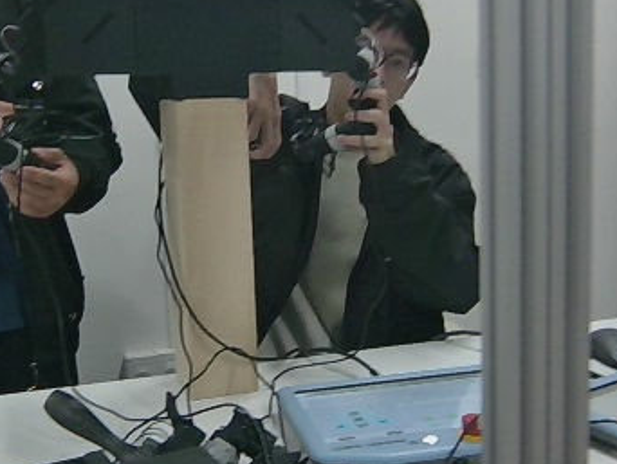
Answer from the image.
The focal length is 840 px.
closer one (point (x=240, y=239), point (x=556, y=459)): point (x=556, y=459)
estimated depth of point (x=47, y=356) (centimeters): 137.9
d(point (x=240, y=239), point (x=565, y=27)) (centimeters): 65.4
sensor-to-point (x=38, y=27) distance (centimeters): 95.8
